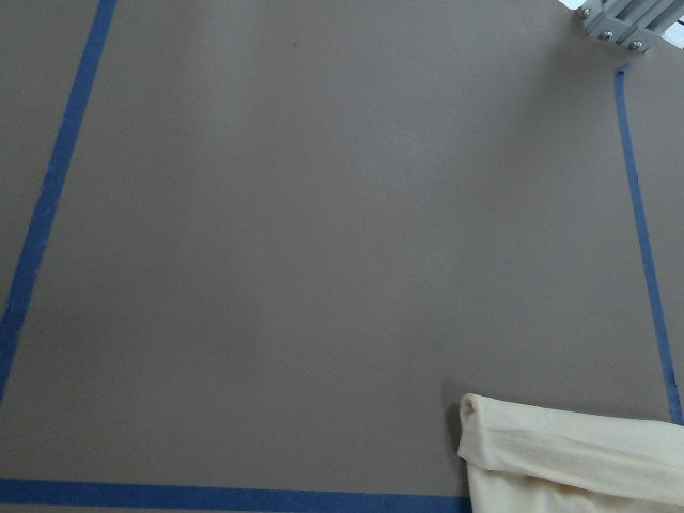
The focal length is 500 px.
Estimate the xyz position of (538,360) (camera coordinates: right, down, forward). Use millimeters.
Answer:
(123, 64, 312)

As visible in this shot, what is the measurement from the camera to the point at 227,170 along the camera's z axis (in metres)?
0.293

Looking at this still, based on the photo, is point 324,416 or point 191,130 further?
point 191,130

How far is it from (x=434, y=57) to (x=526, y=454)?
28.0cm

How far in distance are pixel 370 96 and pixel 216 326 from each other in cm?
18.8

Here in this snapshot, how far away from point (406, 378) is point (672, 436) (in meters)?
0.172

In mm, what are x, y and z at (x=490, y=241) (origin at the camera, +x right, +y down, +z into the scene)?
(99, -12, 332)

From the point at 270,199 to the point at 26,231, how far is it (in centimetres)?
12.8

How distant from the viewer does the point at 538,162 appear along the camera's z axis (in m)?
0.368

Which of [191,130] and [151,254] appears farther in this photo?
[191,130]

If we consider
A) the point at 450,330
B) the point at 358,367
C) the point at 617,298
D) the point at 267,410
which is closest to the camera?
the point at 267,410

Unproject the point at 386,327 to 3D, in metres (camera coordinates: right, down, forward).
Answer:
(0.026, 0.040, 0.290)

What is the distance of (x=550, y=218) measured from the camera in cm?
35.4

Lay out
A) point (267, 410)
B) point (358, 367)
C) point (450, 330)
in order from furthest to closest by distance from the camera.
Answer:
1. point (450, 330)
2. point (358, 367)
3. point (267, 410)

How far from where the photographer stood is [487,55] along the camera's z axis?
39.0 cm

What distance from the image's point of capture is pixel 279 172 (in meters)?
0.303

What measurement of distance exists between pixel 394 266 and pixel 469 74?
0.573 ft

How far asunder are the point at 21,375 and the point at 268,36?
24.9cm

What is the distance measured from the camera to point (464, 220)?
13.05 inches

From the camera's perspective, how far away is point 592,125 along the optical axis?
399 millimetres

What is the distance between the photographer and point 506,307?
1.045 feet

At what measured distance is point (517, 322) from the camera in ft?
1.040

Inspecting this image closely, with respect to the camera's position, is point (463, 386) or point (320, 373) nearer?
point (320, 373)
